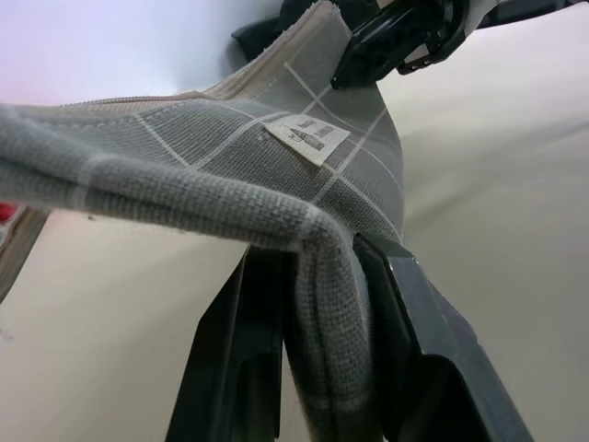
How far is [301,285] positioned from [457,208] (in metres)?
0.179

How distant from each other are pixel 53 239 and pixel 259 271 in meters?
0.363

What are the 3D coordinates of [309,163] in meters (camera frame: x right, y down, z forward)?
(0.005, -0.017, 0.104)

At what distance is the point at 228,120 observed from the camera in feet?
0.324

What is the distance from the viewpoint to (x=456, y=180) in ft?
0.778

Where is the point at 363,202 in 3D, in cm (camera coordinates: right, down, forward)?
(2.1, -0.6, 10.6)

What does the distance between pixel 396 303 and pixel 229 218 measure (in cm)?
3.1

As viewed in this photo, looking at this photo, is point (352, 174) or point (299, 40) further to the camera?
point (299, 40)

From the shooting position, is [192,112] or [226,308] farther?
[192,112]

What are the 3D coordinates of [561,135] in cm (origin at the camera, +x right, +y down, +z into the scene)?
(19.2, -6.2, 25.3)

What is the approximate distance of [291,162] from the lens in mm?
102

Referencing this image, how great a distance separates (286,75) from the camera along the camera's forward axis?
0.588 feet

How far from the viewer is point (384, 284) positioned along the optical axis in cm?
6.5

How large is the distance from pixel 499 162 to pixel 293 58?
6.23 inches

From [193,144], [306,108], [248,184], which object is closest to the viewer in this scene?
[248,184]

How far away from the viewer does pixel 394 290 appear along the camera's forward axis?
6.3 centimetres

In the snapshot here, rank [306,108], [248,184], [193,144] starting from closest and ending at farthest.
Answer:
[248,184] < [193,144] < [306,108]

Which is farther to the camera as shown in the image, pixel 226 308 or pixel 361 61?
pixel 361 61

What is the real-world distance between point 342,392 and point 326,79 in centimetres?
16.9

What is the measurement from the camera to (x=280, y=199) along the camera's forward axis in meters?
0.060

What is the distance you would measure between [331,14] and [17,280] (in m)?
0.316

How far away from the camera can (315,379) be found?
0.062 m

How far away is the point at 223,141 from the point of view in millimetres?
93
